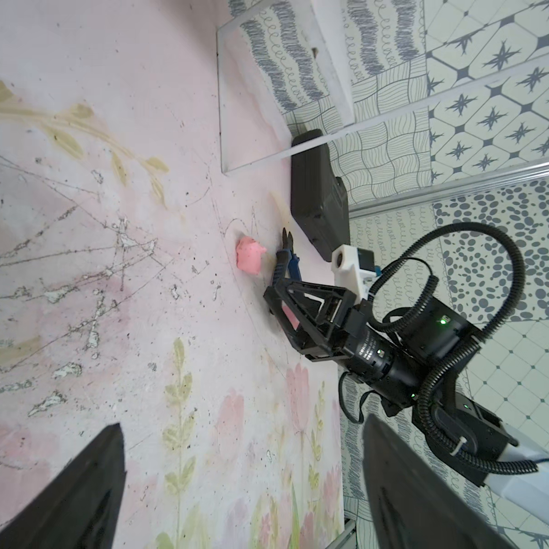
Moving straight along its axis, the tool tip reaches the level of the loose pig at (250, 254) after 28.7 centimeters.
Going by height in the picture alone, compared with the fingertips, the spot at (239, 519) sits lower.
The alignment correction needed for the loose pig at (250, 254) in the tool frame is 0.6 centimeters right and 7.2 centimeters down.
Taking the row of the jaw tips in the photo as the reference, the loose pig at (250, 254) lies above it.
